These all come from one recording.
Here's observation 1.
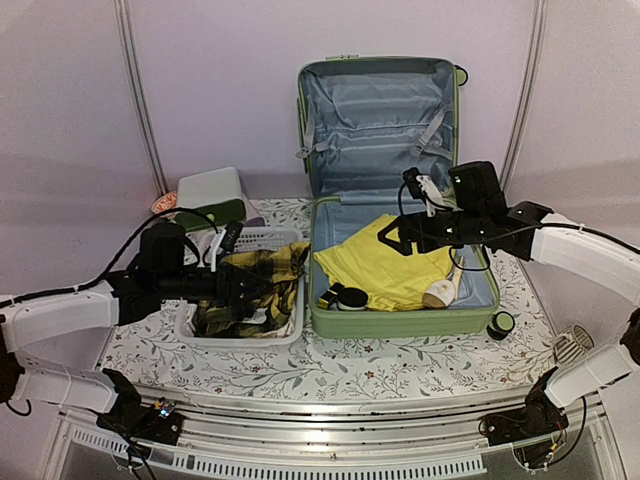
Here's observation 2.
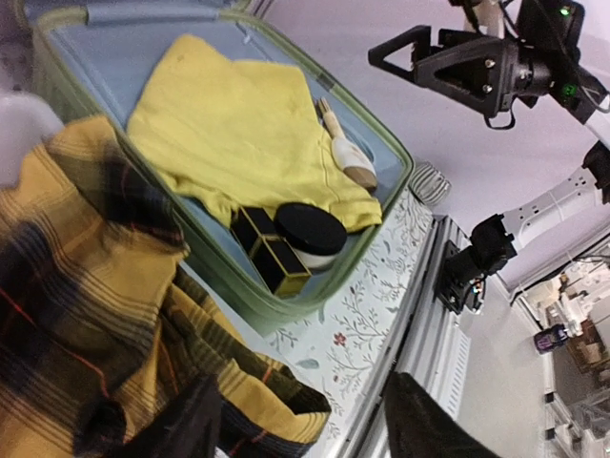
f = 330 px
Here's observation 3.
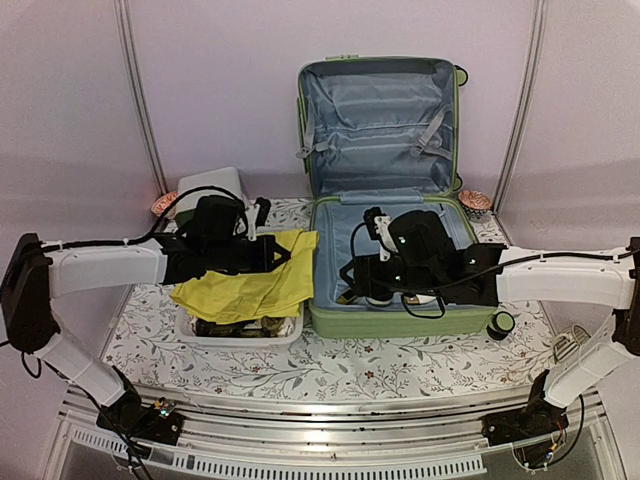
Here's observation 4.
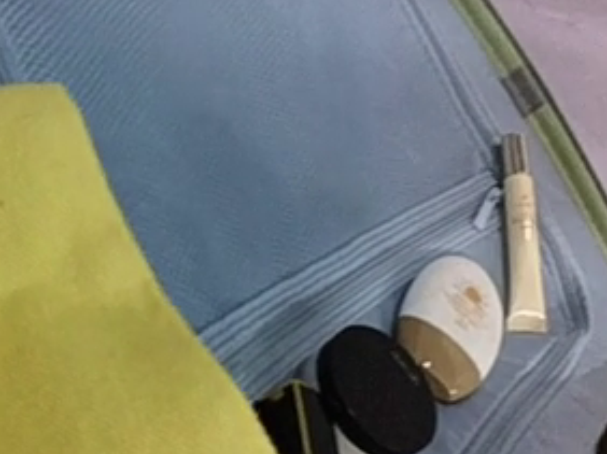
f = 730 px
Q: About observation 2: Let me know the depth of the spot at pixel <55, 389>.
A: Roughly 10.9 cm.
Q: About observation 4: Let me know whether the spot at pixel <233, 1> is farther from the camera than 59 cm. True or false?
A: false
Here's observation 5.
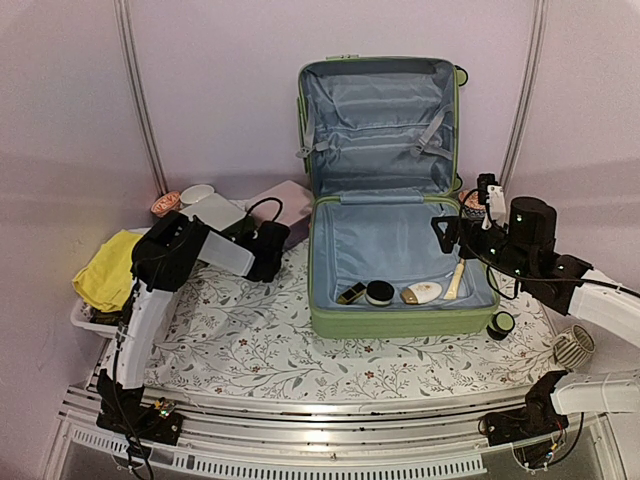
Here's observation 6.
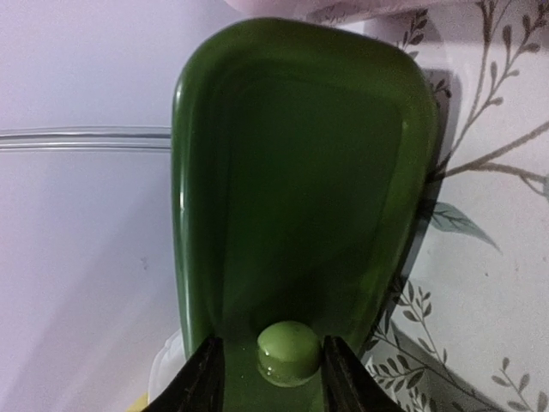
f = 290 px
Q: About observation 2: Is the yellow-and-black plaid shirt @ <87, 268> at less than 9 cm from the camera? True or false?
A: false
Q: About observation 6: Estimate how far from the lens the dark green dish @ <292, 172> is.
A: The camera is 7.4 cm from the dark green dish @ <292, 172>.
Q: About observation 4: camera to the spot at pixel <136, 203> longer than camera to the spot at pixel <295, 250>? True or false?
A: false
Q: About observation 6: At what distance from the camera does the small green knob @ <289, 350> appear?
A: Close to 8.1 cm.
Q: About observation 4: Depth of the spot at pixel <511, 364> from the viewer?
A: That's 39.9 cm.
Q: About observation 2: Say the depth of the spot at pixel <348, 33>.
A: I'd estimate 69.4 cm.
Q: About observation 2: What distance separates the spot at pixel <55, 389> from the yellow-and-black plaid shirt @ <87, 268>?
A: Close to 6.4 cm.
